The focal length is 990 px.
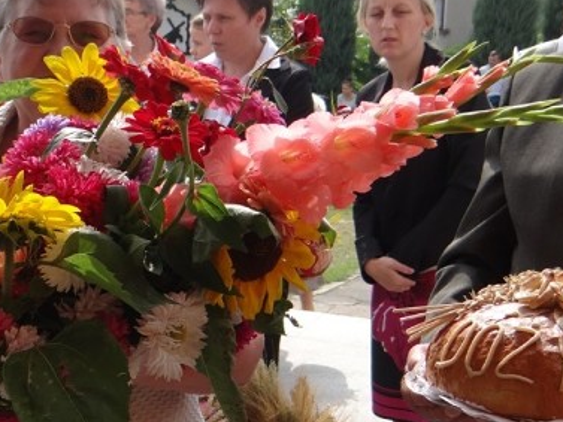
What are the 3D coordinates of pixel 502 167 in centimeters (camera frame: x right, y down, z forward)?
(44, -9, 202)

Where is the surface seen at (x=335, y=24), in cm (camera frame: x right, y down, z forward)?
(152, -532, 2839)

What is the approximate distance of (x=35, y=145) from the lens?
1.41 meters

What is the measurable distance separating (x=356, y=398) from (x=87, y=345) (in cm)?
459

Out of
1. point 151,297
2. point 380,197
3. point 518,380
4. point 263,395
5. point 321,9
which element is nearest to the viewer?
point 151,297

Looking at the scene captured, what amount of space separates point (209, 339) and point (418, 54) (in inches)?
101

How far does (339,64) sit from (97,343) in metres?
27.2

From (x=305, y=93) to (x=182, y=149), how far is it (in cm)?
329

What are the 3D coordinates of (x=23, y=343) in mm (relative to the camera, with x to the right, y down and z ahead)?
(-321, 165, 1221)

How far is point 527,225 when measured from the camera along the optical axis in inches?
75.7

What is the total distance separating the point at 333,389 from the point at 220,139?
464 centimetres

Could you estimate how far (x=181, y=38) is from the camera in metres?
8.77

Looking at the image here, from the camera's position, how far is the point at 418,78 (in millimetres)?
3616

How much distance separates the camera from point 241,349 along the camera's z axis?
5.25 ft

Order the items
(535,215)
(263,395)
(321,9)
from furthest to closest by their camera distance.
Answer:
(321,9) → (263,395) → (535,215)

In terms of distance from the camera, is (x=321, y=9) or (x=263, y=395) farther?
(x=321, y=9)

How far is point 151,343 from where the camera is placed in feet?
4.25

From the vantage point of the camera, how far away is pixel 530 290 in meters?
1.59

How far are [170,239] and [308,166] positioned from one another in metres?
0.20

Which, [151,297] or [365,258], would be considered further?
[365,258]

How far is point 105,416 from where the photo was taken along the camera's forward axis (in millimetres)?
1195

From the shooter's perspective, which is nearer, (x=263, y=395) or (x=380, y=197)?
(x=263, y=395)

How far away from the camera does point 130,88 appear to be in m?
1.28
